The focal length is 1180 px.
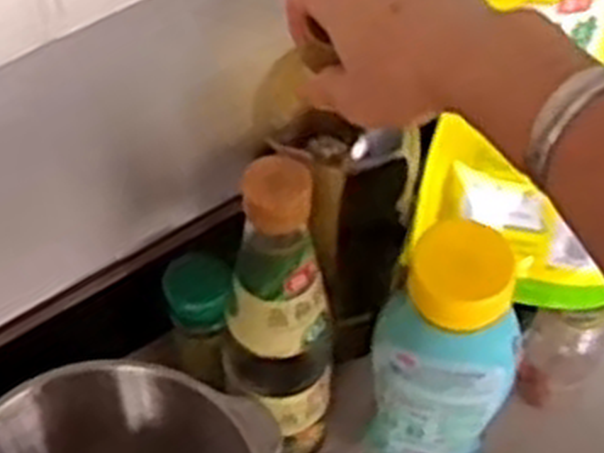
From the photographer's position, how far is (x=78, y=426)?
64.6 cm

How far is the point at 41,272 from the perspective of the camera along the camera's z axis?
2.065ft

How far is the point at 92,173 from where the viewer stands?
628mm

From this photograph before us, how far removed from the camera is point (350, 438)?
744mm

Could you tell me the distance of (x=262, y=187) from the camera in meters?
0.56

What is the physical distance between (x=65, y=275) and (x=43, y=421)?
0.262 feet

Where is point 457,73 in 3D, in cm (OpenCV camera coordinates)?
(6.2, -6.1, 47.2)

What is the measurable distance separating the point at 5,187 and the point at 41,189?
0.02m

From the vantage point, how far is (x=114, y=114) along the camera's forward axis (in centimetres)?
61.9

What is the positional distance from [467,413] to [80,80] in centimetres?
27.4

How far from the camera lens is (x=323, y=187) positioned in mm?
599

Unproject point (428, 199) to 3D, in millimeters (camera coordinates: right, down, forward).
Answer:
(74, -16, 688)

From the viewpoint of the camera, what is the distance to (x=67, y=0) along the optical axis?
1.784 ft

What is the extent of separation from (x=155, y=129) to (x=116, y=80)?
0.120 feet

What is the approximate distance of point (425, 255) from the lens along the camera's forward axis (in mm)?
571

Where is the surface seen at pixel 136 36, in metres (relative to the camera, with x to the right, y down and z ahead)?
(-0.082, -0.094, 0.602)
